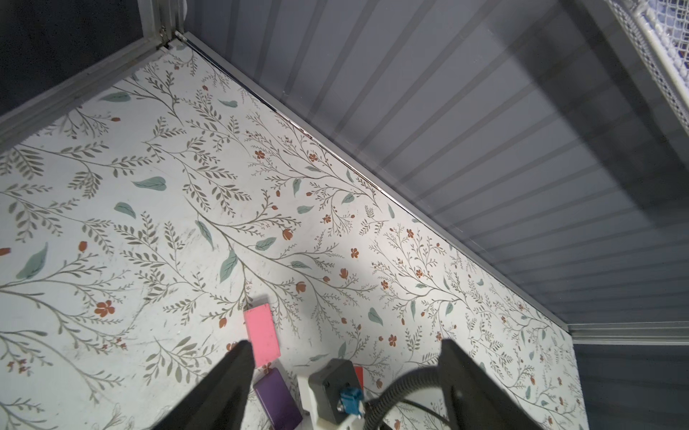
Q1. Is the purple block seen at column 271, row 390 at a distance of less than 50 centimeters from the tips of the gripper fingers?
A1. yes

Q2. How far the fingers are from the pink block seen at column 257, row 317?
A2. 0.223 meters

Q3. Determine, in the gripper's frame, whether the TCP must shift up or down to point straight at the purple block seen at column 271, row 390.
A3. down

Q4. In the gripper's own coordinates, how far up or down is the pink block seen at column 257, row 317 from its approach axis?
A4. 0.141 meters down

